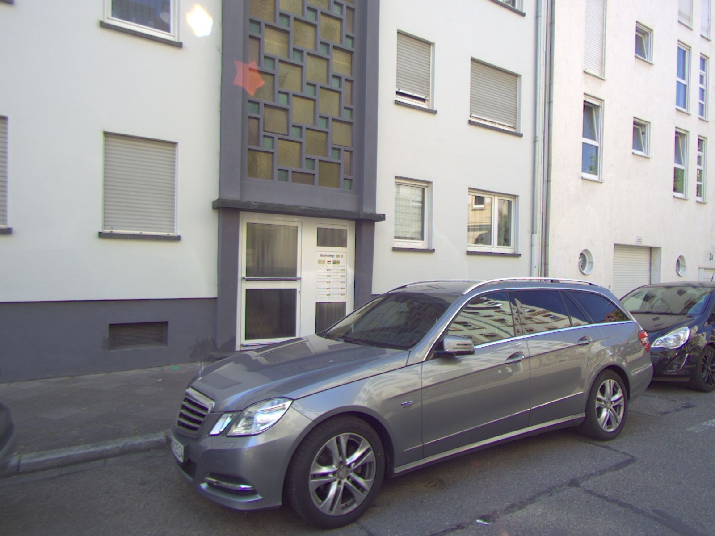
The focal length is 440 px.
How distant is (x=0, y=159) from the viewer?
18.7 ft

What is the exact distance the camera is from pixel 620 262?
44.6ft

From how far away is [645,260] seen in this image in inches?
566

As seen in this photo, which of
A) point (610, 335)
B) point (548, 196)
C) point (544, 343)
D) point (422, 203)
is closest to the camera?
point (544, 343)

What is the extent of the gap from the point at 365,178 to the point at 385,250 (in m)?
1.41

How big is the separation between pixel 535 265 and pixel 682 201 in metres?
8.08

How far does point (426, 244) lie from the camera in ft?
30.4

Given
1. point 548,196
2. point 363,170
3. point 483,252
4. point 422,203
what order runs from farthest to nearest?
point 548,196, point 483,252, point 422,203, point 363,170

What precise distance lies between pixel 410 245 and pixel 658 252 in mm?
10169

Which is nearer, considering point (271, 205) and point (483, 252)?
point (271, 205)

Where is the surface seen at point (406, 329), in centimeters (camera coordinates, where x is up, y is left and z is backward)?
(-66, -55, -492)

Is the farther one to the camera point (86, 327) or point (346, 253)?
point (346, 253)

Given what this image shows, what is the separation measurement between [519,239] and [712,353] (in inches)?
201

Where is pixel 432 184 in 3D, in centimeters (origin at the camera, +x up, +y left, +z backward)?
(170, -158, -927)

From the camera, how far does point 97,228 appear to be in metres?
6.19

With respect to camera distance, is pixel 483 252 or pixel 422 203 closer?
pixel 422 203

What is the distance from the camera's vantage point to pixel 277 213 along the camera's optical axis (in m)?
7.53

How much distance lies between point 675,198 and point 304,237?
13.6 meters

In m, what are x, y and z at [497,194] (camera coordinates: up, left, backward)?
(1.70, -3.35, -10.53)

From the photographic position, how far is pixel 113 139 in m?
6.36

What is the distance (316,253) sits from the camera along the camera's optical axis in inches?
311

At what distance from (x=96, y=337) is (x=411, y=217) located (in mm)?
6039

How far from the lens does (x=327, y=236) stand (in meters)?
9.25
